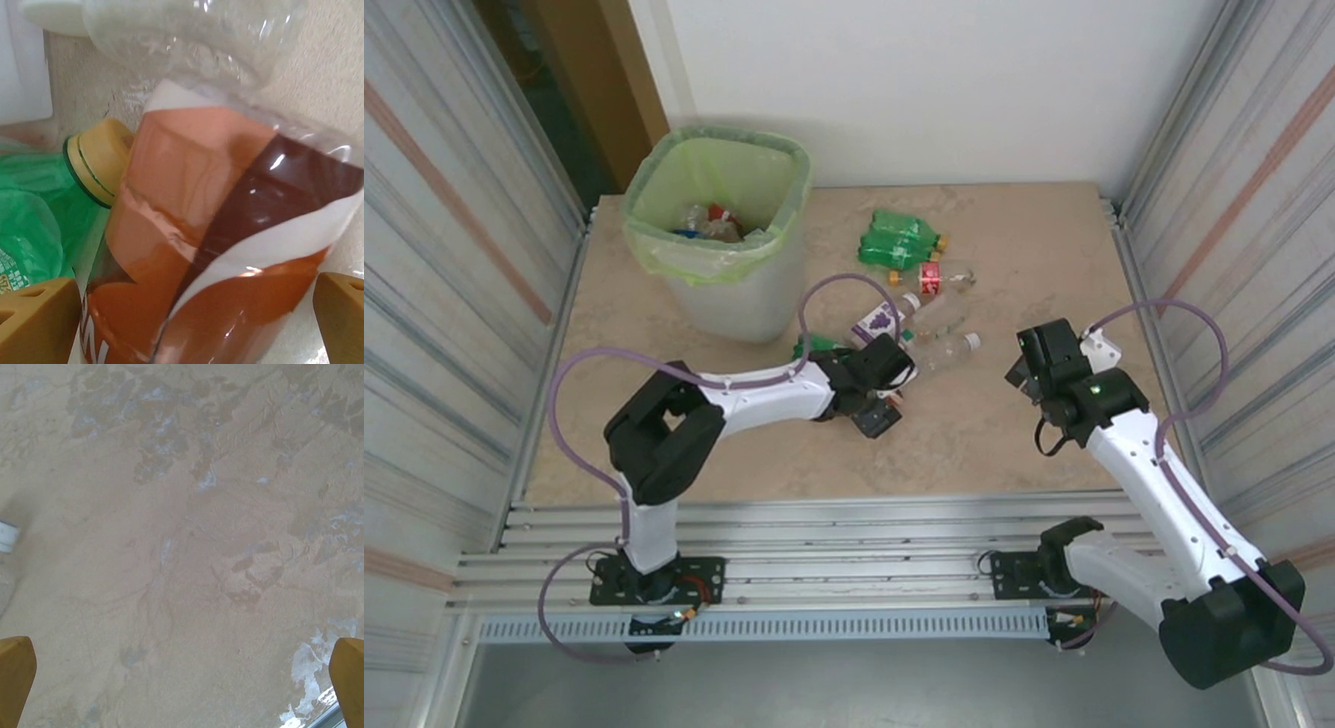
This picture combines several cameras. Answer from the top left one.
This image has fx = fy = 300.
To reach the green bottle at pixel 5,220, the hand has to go left.
